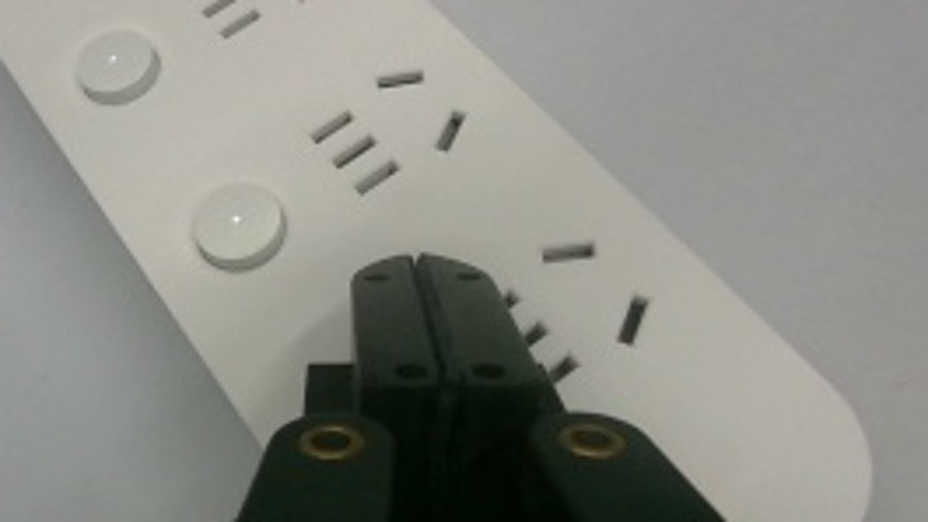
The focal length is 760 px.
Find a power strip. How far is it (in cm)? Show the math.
Position in the image: (295, 134)
Opposite edges: (233, 399), (524, 96)
Size in the image = sqrt((524 - 233)^2 + (399 - 96)^2) = 420 px
True size ≈ 6.9 cm
Depth = focal length * true size / size in the image = 760 * 6.9 / 420 = 12.5 cm
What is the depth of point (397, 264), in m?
0.116
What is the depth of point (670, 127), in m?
0.155
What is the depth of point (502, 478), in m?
0.082
